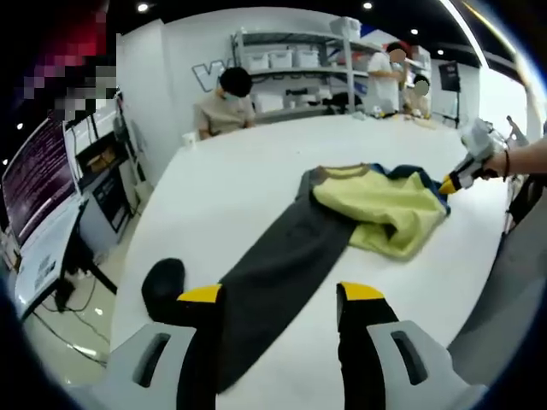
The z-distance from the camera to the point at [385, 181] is 36 cm.
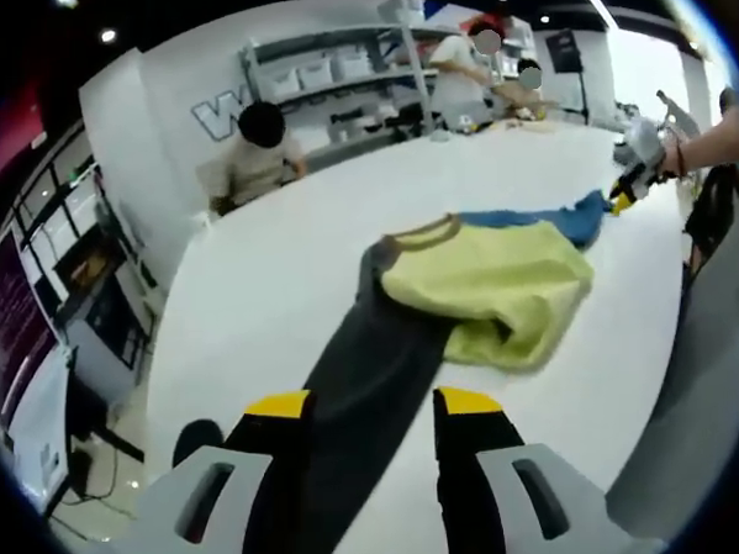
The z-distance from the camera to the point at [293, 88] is 171 cm.
